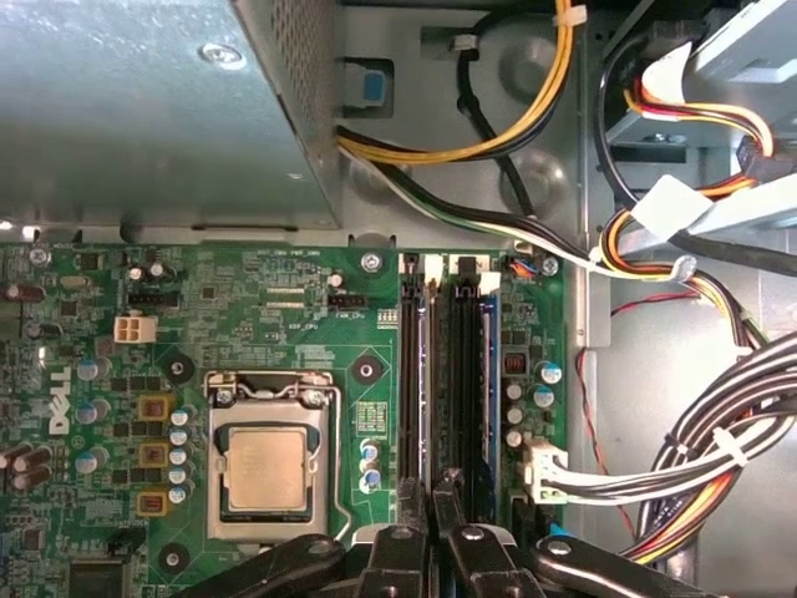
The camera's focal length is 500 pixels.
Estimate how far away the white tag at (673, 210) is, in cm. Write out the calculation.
Real span: about 1.5 cm
Edges: (650, 189), (689, 225)
Span in pixels = sqrt((689 - 650)^2 + (225 - 189)^2) = 53 px
Distance from the camera = focal length * real span / span in pixels = 500 * 1.5 / 53 = 14.2 cm
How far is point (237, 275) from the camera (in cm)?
20.0
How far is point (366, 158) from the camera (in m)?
0.189
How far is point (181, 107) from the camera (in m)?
0.090
